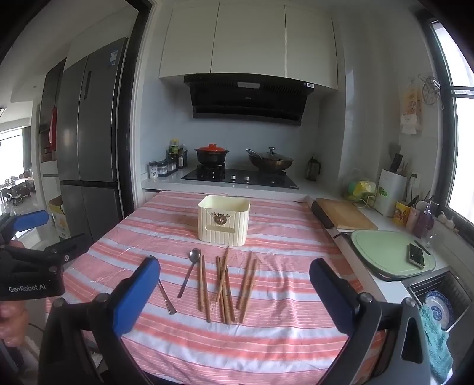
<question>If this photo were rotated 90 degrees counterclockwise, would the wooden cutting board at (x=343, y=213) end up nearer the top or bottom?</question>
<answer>Top</answer>
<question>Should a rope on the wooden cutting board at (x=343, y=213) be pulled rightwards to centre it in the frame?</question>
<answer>No</answer>
